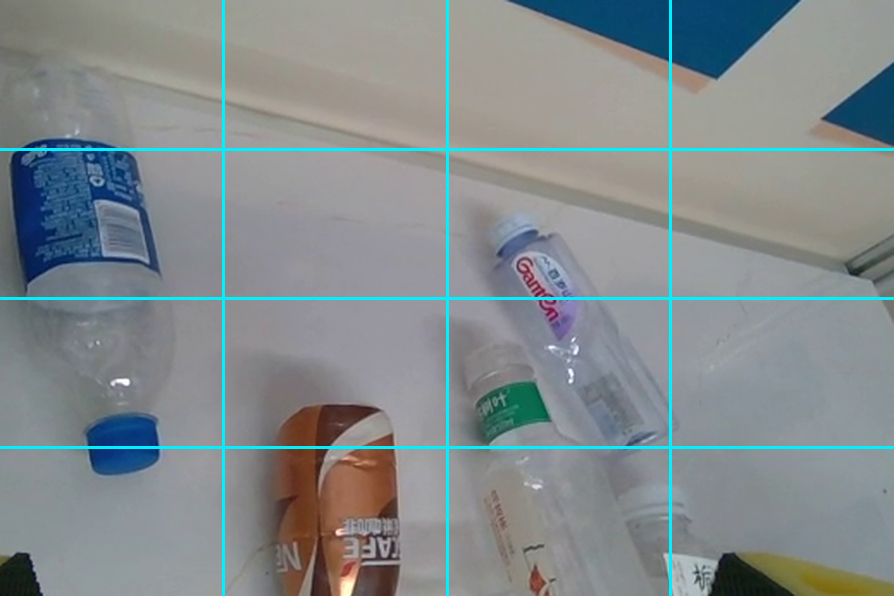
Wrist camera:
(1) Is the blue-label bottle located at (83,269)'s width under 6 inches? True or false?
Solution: true
